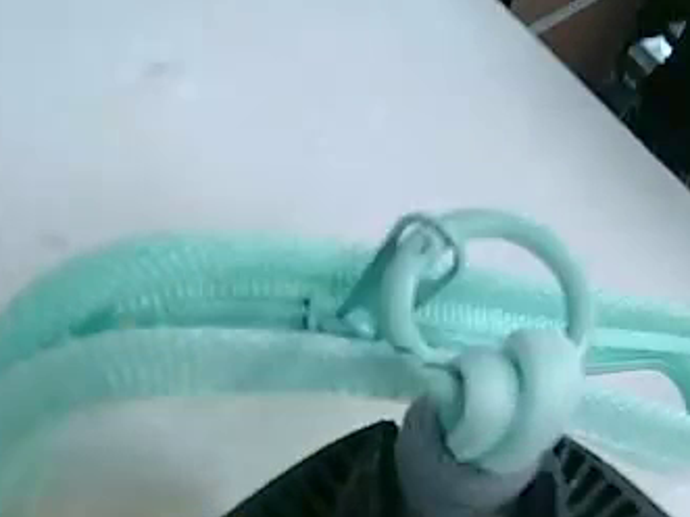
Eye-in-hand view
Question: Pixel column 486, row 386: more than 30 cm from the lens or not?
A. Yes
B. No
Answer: B.

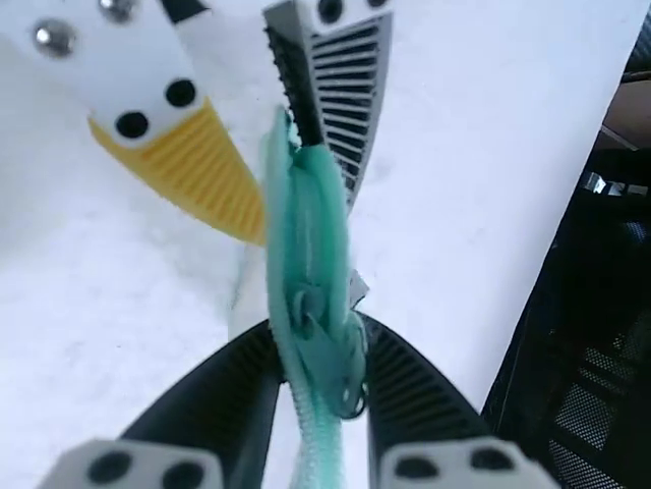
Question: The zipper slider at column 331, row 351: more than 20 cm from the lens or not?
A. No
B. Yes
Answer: A.

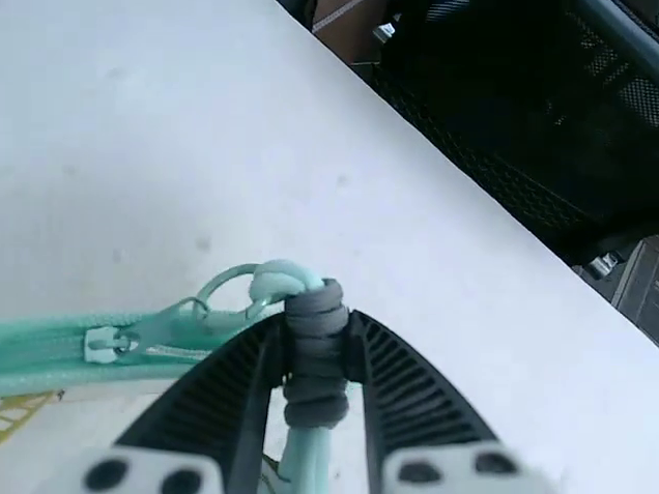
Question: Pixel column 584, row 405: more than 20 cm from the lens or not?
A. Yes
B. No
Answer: A.

